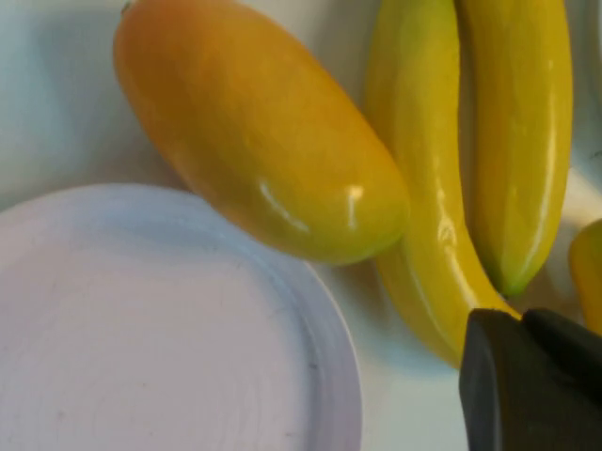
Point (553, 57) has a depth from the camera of 23.2 centimetres.
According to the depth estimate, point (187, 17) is 17.8 centimetres from the camera.
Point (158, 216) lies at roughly 22.8 centimetres from the camera.
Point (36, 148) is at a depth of 22.6 centimetres.
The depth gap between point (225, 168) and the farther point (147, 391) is 5.5 centimetres.
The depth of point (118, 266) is 23.0 centimetres.
